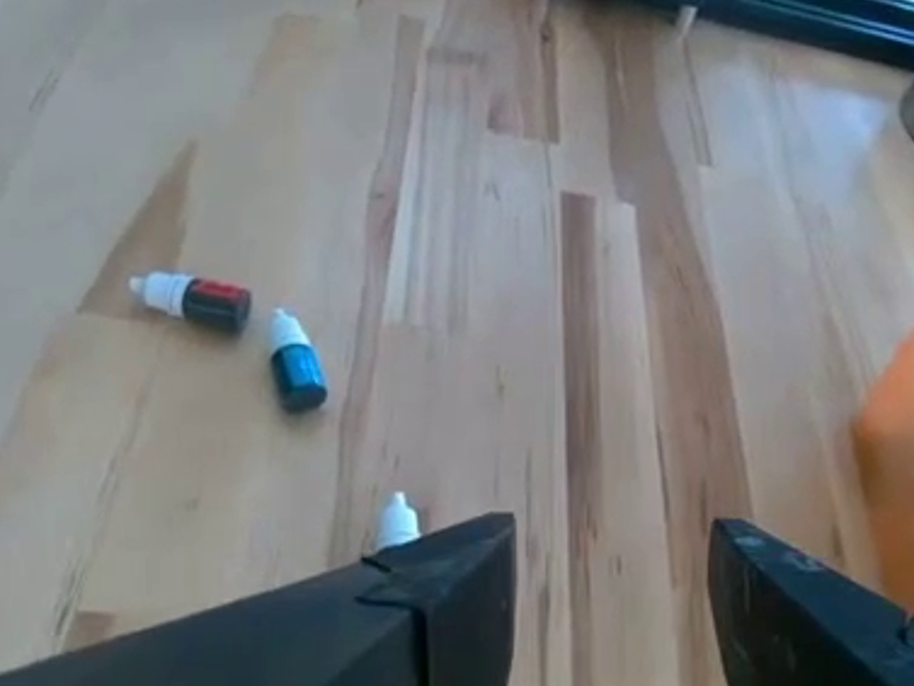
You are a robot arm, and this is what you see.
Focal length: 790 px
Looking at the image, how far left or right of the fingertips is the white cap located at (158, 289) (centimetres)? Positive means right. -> -17.5
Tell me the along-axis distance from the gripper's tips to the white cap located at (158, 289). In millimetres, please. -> 232
